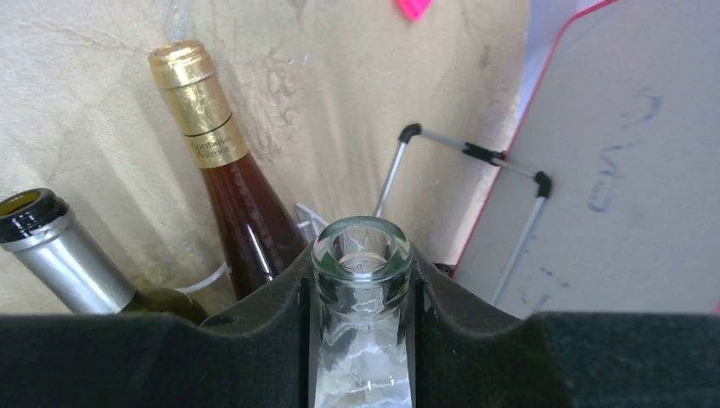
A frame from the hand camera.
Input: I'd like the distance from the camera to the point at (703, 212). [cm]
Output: 16.2 cm.
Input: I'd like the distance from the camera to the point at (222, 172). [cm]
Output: 20.7 cm.
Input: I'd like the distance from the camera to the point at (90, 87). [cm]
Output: 19.3 cm.
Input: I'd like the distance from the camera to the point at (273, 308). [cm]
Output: 8.2 cm.
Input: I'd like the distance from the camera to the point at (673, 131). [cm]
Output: 19.4 cm.
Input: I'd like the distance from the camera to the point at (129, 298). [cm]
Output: 19.8 cm.
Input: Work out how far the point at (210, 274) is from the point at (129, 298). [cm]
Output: 8.5 cm.
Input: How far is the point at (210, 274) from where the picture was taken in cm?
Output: 28.3 cm.
